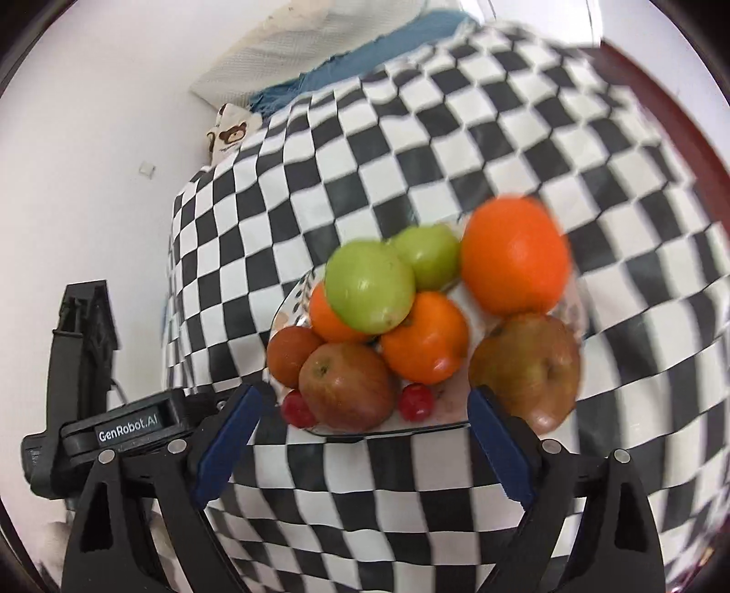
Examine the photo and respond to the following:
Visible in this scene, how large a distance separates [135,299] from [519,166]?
48.47 inches

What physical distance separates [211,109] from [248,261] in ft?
5.822

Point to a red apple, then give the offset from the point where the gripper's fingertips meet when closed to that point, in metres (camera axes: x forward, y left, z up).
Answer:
[346,386], offset (0.055, 0.012, -0.015)

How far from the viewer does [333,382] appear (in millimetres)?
182

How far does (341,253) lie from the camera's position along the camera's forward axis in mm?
166

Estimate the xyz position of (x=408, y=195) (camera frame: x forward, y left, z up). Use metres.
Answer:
(0.243, -0.042, 0.105)

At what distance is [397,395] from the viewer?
0.203m

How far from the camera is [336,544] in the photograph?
20.3 centimetres

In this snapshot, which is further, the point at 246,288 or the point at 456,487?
the point at 246,288

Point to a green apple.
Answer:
(370, 285)

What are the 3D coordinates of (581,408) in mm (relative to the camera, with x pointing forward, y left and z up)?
(140, -150, -68)

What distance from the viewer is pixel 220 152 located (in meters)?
1.085

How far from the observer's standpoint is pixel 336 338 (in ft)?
0.725

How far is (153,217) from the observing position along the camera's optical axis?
95.4 centimetres

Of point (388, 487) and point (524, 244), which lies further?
point (388, 487)

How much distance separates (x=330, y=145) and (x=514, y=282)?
23.4cm

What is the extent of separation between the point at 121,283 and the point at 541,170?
1.257 m

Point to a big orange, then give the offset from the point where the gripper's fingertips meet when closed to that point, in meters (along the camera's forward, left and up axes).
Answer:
(512,256), offset (0.015, -0.085, 0.067)

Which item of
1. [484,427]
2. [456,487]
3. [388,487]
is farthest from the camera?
[388,487]

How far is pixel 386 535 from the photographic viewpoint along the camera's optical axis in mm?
187
